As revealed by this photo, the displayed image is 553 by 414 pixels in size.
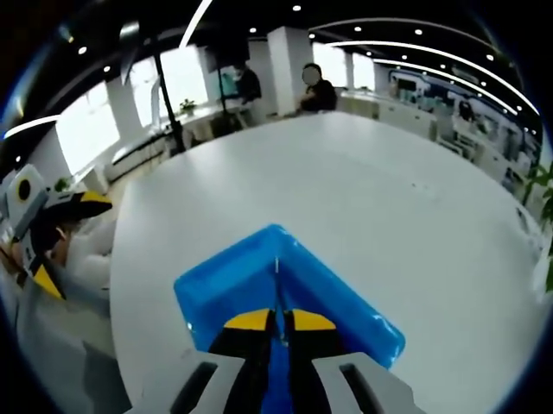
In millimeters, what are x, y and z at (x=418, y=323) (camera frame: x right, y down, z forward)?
(152, 112, 131)

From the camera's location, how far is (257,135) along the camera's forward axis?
63.5 centimetres

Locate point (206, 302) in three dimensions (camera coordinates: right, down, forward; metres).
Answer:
(-0.079, 0.089, 0.174)

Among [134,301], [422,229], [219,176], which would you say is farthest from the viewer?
[219,176]

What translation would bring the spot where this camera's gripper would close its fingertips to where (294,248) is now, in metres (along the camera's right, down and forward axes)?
(0.010, -0.036, 0.043)

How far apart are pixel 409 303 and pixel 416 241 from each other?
104 millimetres

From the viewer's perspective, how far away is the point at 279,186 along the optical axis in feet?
1.131

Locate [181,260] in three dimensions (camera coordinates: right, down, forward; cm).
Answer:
(-14.1, 5.7, 23.4)

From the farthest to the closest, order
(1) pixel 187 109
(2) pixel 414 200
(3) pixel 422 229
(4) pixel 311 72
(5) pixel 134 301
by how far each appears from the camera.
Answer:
(1) pixel 187 109 → (4) pixel 311 72 → (2) pixel 414 200 → (3) pixel 422 229 → (5) pixel 134 301

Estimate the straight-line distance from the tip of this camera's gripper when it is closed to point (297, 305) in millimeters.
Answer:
53

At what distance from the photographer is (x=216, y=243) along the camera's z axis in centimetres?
25.2

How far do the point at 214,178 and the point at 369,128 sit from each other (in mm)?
680

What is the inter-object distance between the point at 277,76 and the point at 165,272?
13.699ft

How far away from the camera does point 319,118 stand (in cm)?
80.2

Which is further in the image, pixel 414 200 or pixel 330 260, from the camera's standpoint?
pixel 414 200

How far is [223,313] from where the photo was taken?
17.0cm

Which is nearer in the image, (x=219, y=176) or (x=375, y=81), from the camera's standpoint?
(x=219, y=176)

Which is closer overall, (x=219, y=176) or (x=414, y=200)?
(x=414, y=200)

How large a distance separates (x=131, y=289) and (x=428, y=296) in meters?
0.403

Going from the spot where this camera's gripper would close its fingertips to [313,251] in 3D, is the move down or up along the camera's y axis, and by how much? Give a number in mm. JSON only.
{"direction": "up", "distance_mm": 23}

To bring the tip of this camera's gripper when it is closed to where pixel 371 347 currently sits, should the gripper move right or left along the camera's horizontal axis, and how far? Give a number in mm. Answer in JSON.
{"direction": "right", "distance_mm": 78}

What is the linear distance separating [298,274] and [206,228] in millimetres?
172

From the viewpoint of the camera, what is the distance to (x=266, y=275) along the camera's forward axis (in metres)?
0.201

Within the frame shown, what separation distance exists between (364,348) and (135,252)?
0.364m

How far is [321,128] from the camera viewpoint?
0.650m

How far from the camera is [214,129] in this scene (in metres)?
2.375

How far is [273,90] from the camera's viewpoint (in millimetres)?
3397
